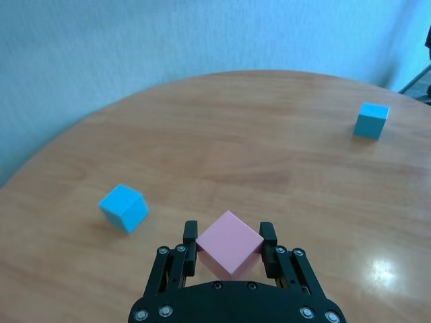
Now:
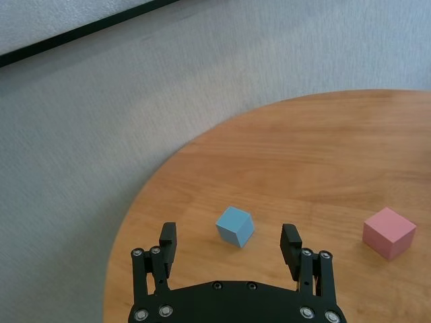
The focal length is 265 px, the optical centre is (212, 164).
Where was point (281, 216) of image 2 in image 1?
[182, 197]
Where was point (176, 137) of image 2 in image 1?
[79, 103]
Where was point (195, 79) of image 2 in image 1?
[104, 35]
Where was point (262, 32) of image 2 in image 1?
out of view
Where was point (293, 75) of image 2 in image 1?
[222, 49]
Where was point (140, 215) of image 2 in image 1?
[16, 194]
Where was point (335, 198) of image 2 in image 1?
[241, 178]
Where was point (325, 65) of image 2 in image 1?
[257, 43]
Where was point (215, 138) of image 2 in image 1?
[128, 108]
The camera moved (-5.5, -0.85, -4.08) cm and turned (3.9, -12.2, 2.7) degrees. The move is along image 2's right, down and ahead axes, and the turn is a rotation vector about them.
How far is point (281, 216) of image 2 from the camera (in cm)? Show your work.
Match in image 1: (182, 197)
Lens distortion: small
Corrected for the turn = (182, 197) rotated by (-3.9, 12.2, -2.7) degrees = (241, 216)
Disparity in x = 241 - 281 = -40 px
Pixels from centre = 241 - 212 = 29 px
Depth = (focal length * move right - pixels from centre * move ahead) / disparity = (265 * (-5.5) - 29 * (-4.08)) / (-40) = (-1457.5 - (-118.32)) / (-40) = -1339.18 / (-40) = 33.5 cm
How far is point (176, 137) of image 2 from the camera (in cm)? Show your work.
Match in image 1: (79, 103)
Lens distortion: small
Corrected for the turn = (79, 103) rotated by (-3.9, 12.2, -2.7) degrees = (143, 130)
Disparity in x = 143 - 176 = -33 px
Pixels from centre = 143 - 212 = -69 px
Depth = (focal length * move right - pixels from centre * move ahead) / disparity = (265 * (-5.5) - (-69) * (-4.08)) / (-33) = (-1457.5 - 281.52) / (-33) = -1739.02 / (-33) = 52.7 cm
